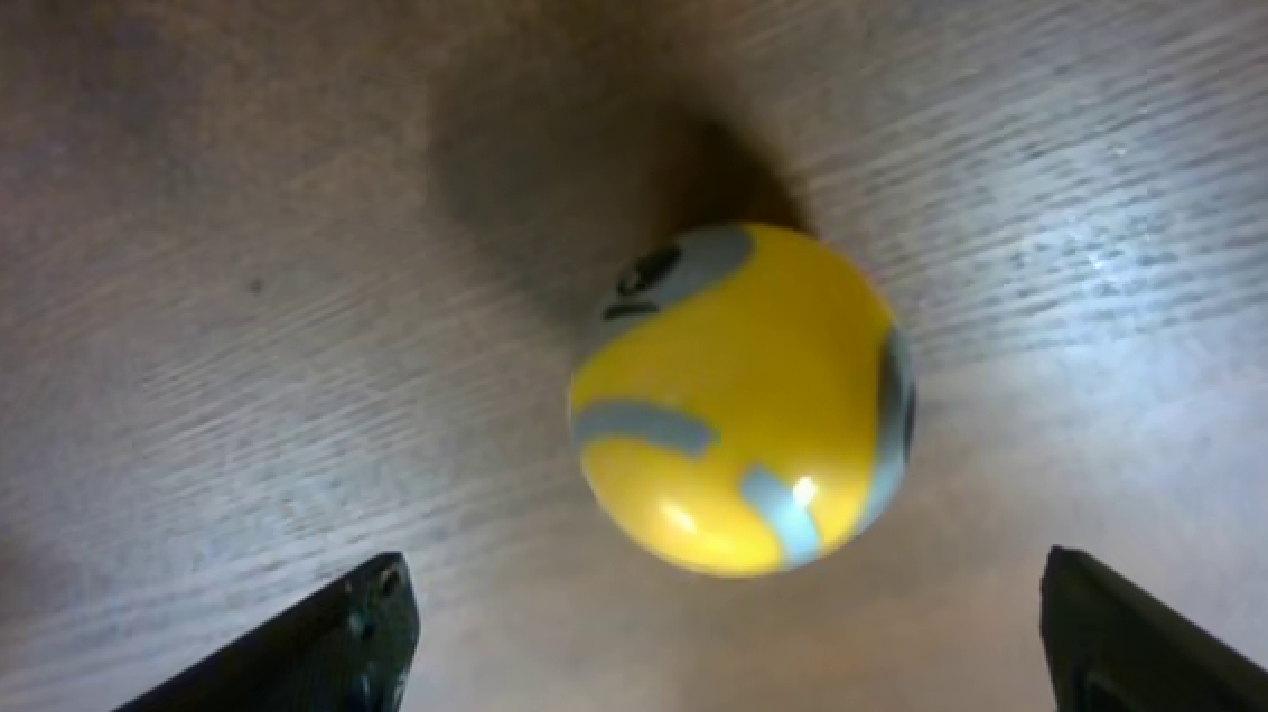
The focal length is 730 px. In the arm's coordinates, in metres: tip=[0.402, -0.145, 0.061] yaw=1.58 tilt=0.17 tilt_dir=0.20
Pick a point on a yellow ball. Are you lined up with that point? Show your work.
Yellow ball: pixel (735, 395)
Where the gripper would land: (707, 531)
Gap right in the image ≈ 0.004 m
Gap up in the image ≈ 0.019 m
Image right, in the arm's axes = (cos(yaw), sin(yaw)) = (cos(1.58), sin(1.58)) = (-0.009, 1.000)
Image up, in the arm's axes = (-sin(yaw), cos(yaw)) = (-1.000, -0.009)
Move = gap right × image right + gap up × image up = 0.004 × (-0.009, 1.000) + 0.019 × (-1.000, -0.009) = (-0.019, 0.004) m
New position = tip + move = (0.402, -0.145) + (-0.019, 0.004) = (0.383, -0.141) m
Distance to move = √((-0.019)² + 0.004²) = 0.019 m
Lined up (within 0.02 m)? 0.019 < 0.02, so yes
